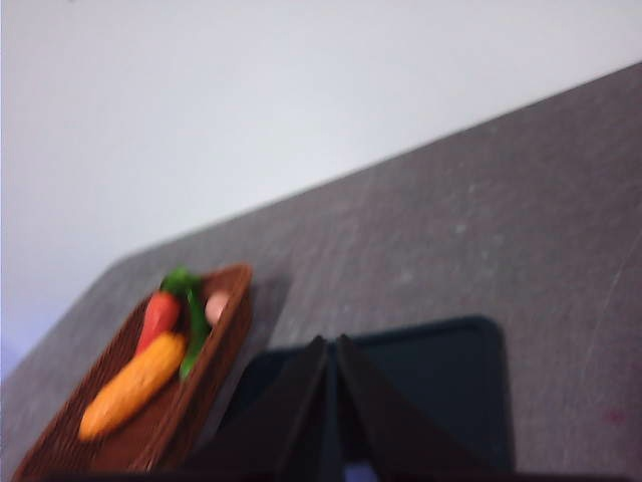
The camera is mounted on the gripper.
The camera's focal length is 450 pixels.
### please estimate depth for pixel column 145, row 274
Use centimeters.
89.5cm

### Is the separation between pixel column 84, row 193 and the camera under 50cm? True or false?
false

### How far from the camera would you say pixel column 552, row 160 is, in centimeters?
53.0cm

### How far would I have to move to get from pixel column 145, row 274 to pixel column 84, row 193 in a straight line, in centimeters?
21.7cm

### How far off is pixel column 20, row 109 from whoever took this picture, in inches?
33.0in

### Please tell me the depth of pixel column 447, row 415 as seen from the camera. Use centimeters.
33.6cm

